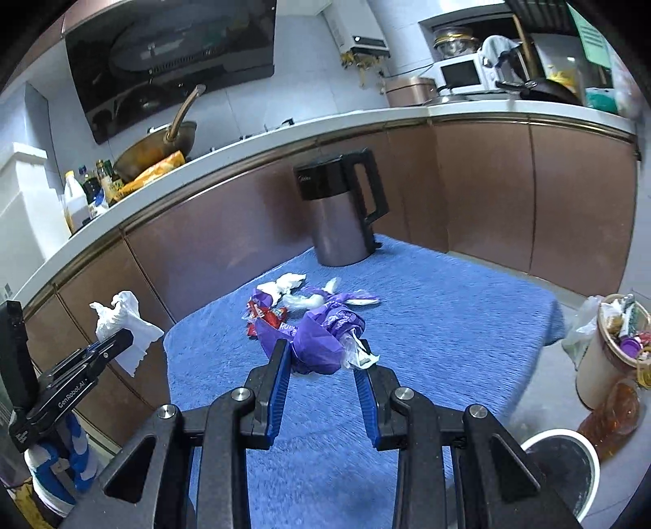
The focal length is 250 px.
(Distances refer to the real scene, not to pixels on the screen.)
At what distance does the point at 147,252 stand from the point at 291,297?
0.375m

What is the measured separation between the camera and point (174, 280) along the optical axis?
54.6cm

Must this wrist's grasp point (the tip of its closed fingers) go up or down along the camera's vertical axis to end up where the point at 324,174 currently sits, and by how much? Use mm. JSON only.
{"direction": "up", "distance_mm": 257}

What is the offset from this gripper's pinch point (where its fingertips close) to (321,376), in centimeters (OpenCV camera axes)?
(-0.1, 9.2, 19.6)

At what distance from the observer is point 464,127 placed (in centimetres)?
73.7

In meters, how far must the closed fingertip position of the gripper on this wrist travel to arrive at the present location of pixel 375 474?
0.172

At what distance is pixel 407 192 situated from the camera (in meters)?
0.888

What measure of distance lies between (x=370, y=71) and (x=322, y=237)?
1.474 m

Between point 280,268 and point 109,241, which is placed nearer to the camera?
point 109,241

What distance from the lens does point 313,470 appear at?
0.210 meters

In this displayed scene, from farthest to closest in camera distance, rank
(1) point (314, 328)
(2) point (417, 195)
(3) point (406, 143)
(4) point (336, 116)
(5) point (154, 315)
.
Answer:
(2) point (417, 195) → (3) point (406, 143) → (4) point (336, 116) → (5) point (154, 315) → (1) point (314, 328)

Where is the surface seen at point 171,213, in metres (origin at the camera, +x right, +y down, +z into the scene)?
(-0.351, -0.163, 0.495)

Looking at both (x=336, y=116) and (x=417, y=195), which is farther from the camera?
(x=417, y=195)

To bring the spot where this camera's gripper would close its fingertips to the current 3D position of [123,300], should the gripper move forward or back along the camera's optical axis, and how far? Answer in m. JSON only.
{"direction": "forward", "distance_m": 0.057}

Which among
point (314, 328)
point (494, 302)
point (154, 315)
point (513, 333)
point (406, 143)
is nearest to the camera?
point (314, 328)

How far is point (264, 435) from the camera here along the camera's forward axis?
0.213 ft

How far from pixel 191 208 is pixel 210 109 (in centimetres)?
74.6

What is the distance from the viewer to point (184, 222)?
52.0 cm

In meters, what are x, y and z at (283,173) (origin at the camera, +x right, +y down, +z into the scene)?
(-0.099, -0.288, 0.617)

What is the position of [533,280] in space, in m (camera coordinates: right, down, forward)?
(0.925, -0.009, 0.799)

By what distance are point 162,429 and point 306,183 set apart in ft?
1.665

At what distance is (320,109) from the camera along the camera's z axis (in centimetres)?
114.8

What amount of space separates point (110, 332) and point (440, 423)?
26.4 cm

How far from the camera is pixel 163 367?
0.581 m

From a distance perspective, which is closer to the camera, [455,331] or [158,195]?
[455,331]

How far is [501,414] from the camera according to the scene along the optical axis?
19.5 cm

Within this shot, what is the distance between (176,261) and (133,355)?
39.1 centimetres
